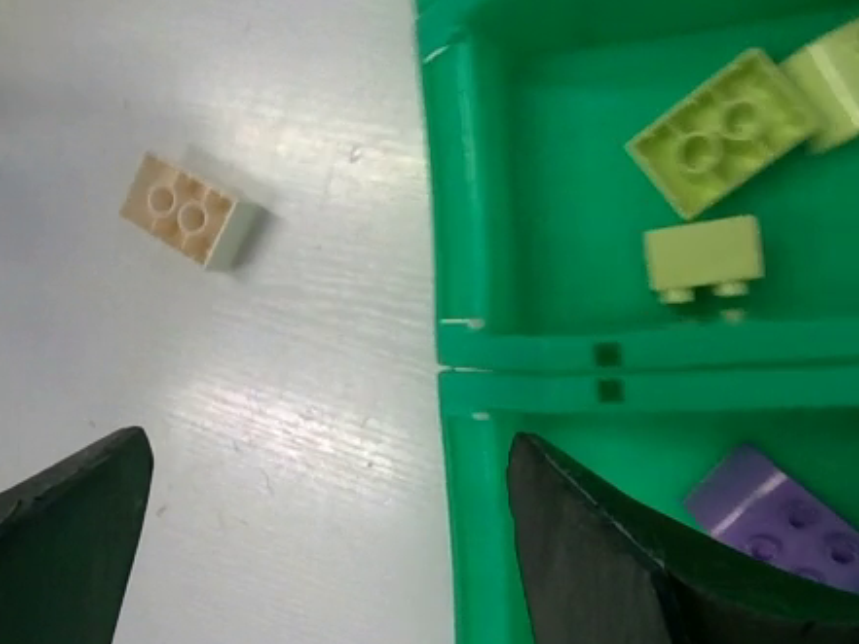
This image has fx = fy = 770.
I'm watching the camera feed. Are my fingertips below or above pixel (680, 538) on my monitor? Above.
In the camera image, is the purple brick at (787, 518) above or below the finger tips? Below.
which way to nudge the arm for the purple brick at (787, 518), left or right right
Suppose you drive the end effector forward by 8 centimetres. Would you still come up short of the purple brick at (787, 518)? Nope.
